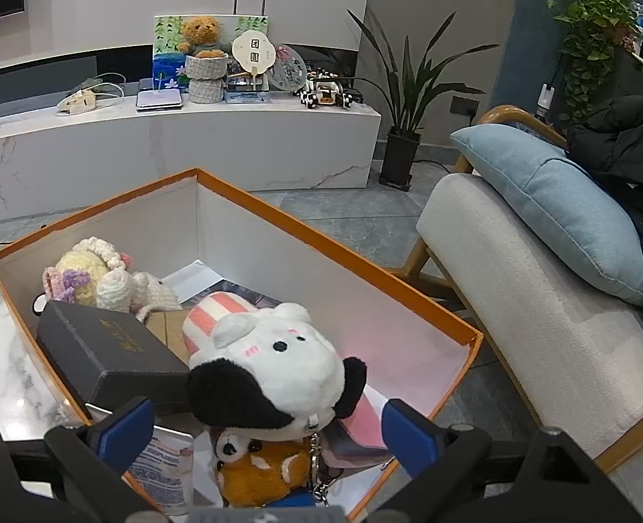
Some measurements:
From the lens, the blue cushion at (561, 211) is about 20.0 inches away.
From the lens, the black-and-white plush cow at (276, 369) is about 7.8 inches away.
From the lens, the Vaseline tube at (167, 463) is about 7.0 inches away.
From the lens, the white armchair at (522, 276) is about 23.0 inches away.
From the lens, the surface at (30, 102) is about 45.0 inches away.
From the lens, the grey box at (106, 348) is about 7.6 inches away.
